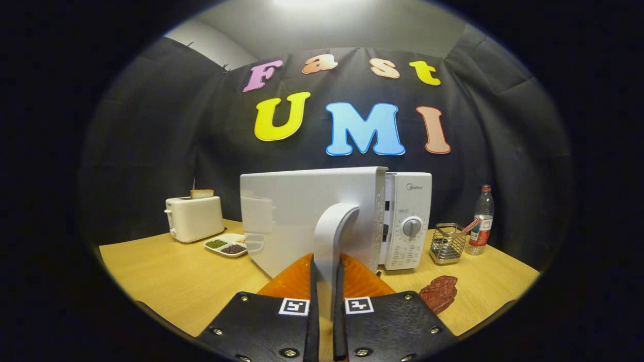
Say which is nearer to the lens: the microwave at (408, 222) or the snack tray at (226, 246). Return JSON. Answer: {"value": "microwave"}
Depth of the point at (207, 271) from the viewer? Use centimetres. Return JSON. Answer: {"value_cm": 26.2}
Guess how far the toaster at (194, 217) is from the lens. Use centimetres. Return JSON. Answer: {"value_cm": 43.3}
what is distance of the point at (416, 126) to the camera
Use centimetres. Return JSON. Answer: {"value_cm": 68.6}
Guess how far the point at (345, 289) is from the lens. Use centimetres. Return JSON. Answer: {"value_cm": 7.5}
